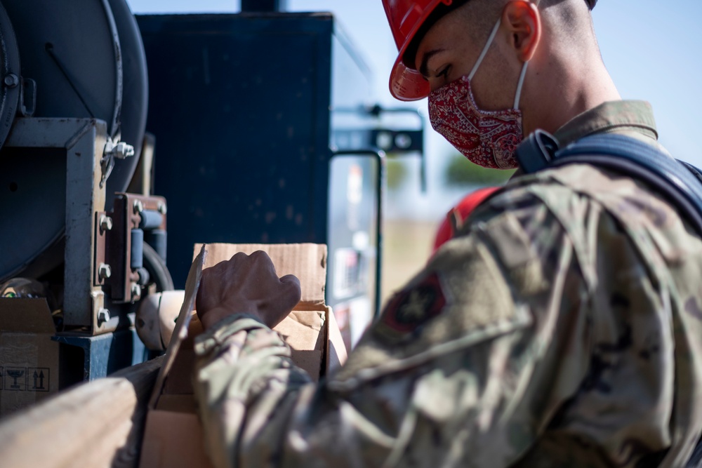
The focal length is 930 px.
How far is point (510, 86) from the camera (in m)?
1.191
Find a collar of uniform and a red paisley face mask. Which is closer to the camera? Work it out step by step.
Collar of uniform: pixel (610, 121), depth ~ 110.8 cm
Red paisley face mask: pixel (477, 121), depth ~ 125.6 cm
Compare the depths: 110.8 < 125.6
Closer to the camera: collar of uniform
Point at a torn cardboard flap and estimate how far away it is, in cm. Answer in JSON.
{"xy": [180, 324], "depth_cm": 109.9}
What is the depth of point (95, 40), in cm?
164.4
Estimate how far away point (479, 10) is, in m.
1.204
